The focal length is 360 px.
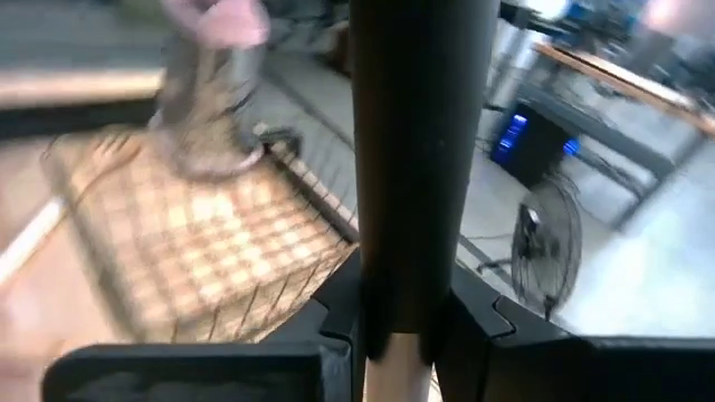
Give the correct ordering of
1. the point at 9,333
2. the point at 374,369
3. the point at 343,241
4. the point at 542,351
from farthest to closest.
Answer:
the point at 343,241 > the point at 9,333 > the point at 374,369 > the point at 542,351

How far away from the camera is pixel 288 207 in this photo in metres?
0.510

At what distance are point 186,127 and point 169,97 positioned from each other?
0.045 meters

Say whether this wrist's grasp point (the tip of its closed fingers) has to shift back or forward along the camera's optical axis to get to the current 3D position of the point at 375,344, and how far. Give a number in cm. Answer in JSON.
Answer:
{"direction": "back", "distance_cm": 2.8}

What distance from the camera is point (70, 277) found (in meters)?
0.345

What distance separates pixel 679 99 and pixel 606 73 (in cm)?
44.8

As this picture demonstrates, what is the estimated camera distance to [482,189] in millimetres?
2404

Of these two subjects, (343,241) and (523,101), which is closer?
(343,241)

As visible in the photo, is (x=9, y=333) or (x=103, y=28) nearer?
(x=9, y=333)

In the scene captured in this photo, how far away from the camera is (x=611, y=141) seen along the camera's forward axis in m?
2.418

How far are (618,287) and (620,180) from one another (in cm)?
87.1

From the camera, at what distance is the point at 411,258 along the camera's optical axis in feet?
0.220

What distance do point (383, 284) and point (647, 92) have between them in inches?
113.55

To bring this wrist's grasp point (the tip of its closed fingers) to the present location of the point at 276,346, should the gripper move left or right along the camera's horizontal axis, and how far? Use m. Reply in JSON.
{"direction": "left", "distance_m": 0.019}

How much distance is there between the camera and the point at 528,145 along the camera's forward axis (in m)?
2.632

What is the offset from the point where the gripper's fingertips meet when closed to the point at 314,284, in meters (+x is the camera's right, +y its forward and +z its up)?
(-0.068, 0.311, -0.078)

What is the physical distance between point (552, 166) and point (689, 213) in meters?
1.461

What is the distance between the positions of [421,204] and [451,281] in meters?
0.027

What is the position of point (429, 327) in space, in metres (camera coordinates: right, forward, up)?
(0.014, 0.077, -0.027)

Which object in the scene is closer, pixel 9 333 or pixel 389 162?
pixel 389 162

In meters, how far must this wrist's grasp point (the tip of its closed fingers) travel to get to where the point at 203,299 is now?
0.321

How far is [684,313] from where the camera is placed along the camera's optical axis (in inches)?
76.28

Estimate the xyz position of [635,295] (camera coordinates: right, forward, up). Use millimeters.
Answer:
(1461, 1931, -507)

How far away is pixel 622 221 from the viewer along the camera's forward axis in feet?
8.109

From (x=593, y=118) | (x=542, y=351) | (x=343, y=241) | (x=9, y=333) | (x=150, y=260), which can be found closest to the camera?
(x=542, y=351)

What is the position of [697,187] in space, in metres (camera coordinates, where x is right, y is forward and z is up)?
(3.210, 3.450, 0.139)

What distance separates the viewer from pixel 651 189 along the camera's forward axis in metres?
2.337
